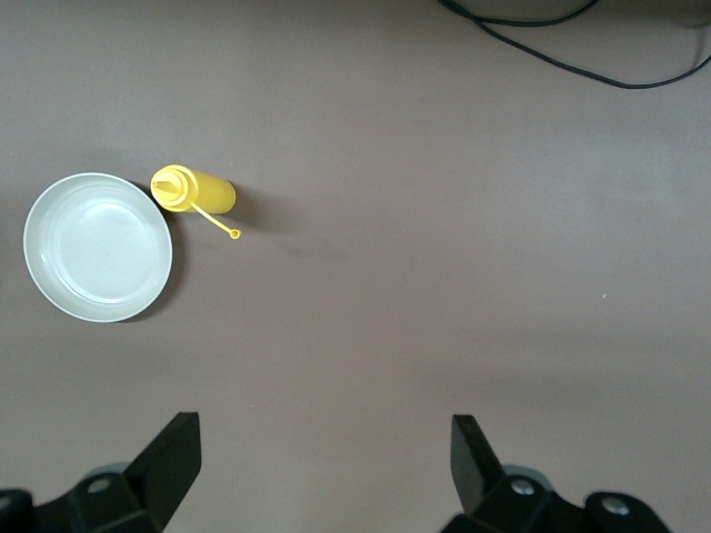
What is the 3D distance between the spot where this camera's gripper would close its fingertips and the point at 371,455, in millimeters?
496

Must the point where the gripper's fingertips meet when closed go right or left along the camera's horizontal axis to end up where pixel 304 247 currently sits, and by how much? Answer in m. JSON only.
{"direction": "left", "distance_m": 0.061}

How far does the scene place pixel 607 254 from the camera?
57.2cm

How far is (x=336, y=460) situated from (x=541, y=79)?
587 mm

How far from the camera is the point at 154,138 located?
1.858 ft

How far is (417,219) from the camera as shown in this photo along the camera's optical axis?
1.872ft

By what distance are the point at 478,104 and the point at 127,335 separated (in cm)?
57.1

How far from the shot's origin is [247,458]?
2.028ft

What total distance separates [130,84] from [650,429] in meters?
0.851

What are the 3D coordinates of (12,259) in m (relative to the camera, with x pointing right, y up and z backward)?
(-0.479, 0.012, -0.591)

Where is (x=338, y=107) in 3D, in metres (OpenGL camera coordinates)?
(-0.026, 0.209, -0.556)

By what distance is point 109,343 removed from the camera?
60.2cm

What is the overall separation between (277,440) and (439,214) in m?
0.390

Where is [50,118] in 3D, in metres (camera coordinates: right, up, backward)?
(-0.410, 0.200, -0.567)

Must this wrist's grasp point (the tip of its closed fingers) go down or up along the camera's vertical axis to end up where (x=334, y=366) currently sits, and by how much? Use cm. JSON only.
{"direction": "down", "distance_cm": 7.8}

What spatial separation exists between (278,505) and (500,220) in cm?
51.6

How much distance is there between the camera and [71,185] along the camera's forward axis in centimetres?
55.7

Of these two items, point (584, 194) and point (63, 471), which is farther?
point (63, 471)

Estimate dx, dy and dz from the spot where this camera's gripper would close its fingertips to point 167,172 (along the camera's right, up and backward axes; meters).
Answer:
(-0.178, 0.154, -0.260)

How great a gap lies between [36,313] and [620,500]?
28.27 inches

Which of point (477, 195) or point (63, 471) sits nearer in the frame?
point (477, 195)

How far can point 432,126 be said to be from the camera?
0.556 m

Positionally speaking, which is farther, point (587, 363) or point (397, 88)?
point (587, 363)

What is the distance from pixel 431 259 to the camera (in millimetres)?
577

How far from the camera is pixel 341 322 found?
589 millimetres
